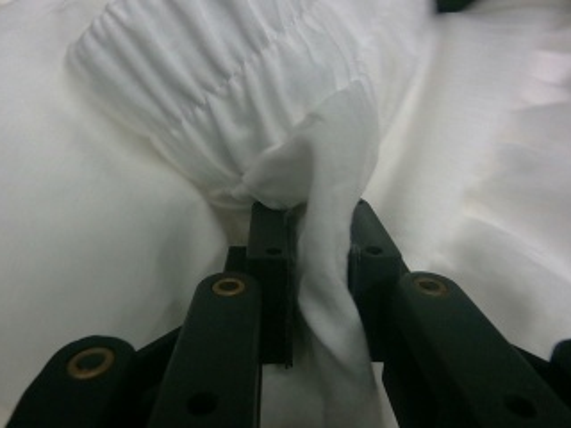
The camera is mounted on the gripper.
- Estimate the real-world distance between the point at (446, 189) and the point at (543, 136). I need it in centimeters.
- 4.9 centimeters
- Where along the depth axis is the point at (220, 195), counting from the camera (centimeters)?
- 12.4 centimeters
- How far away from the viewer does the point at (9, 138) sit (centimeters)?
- 12.7 centimeters
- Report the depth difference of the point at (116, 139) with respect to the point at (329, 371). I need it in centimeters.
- 5.5 centimeters
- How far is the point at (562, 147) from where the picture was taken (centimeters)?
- 14.3 centimeters
